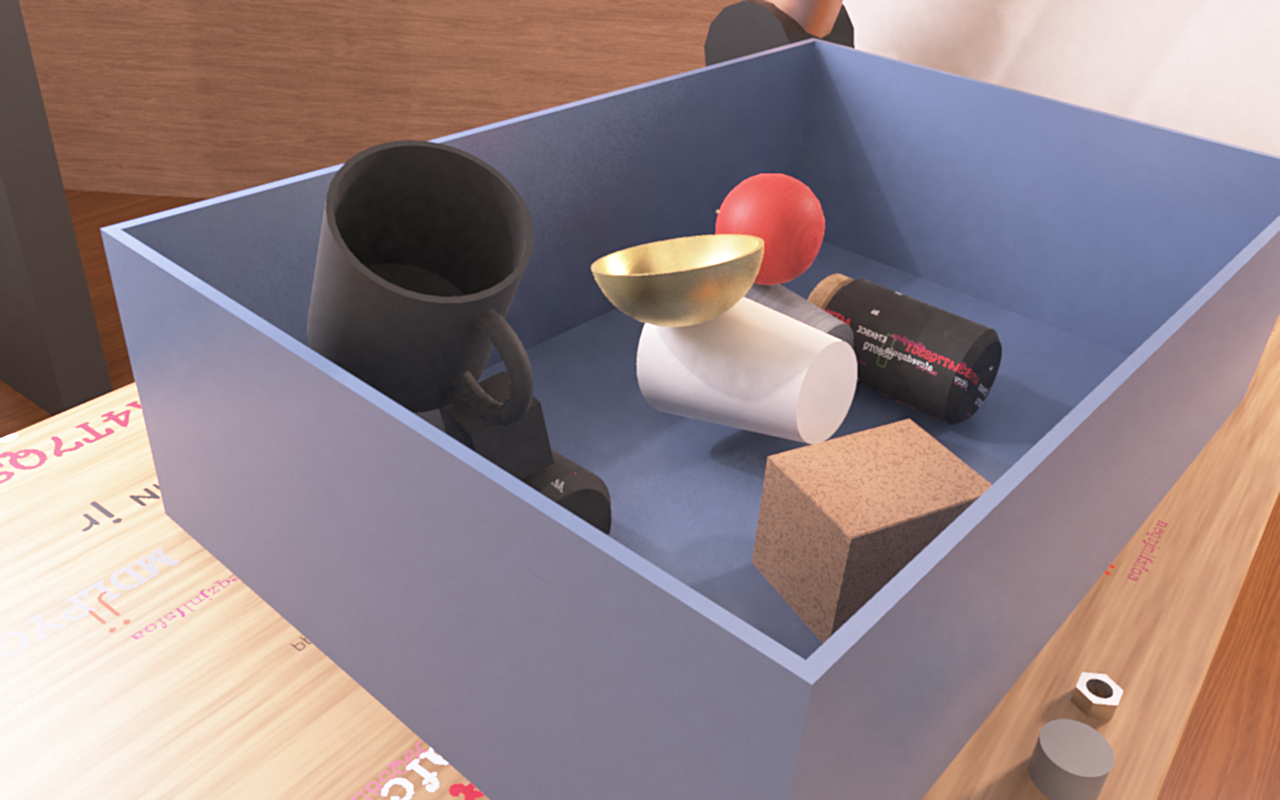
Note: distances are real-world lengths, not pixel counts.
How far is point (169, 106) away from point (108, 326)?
0.88 metres

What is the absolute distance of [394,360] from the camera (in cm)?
44.7

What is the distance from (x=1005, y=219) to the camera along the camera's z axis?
835 millimetres

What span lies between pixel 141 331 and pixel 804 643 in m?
0.36

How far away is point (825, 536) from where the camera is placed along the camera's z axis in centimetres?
51.2

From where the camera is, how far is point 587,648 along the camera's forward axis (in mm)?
356

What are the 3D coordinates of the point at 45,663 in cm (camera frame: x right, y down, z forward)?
(-27.6, 12.2, 49.9)

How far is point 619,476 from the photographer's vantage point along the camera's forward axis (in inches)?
25.31

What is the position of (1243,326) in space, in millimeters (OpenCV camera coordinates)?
(353, -43, 629)

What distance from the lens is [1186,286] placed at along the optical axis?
763mm

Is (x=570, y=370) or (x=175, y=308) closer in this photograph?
(x=175, y=308)

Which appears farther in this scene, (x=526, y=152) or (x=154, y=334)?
(x=526, y=152)

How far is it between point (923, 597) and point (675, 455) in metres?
0.34

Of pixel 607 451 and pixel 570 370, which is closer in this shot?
pixel 607 451

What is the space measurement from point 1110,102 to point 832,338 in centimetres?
64.5

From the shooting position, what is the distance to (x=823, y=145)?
3.017 feet

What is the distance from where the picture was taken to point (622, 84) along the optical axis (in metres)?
3.10
